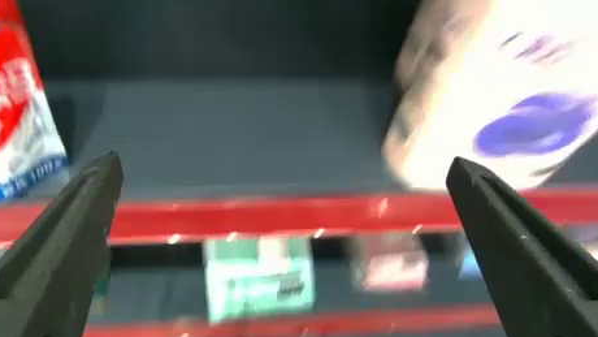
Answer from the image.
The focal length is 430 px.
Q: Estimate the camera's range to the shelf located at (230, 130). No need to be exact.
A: Looks like 16 inches.
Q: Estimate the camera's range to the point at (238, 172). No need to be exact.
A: Looks like 15 inches.
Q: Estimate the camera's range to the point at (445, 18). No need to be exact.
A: Looks like 13 inches.
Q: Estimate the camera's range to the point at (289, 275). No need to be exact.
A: Looks like 27 inches.
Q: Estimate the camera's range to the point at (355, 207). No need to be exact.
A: Looks like 15 inches.
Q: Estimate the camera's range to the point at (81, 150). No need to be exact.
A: Looks like 14 inches.
